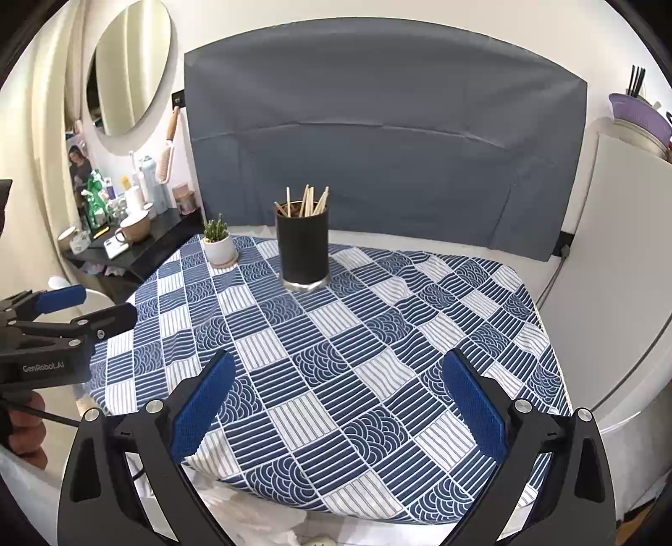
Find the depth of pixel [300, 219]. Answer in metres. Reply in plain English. The depth at pixel [300, 219] is 0.457 m.
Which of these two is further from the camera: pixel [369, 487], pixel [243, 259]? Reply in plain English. Given pixel [369, 487] and pixel [243, 259], the farther one from the lens is pixel [243, 259].
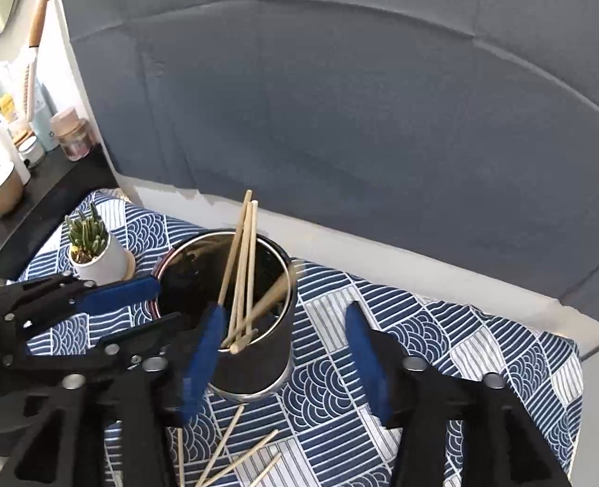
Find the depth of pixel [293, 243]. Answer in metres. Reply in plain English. The depth at pixel [293, 243] is 0.429 m.
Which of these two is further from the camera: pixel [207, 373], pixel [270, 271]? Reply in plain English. Given pixel [207, 373] and pixel [270, 271], the farther one from the lens is pixel [270, 271].
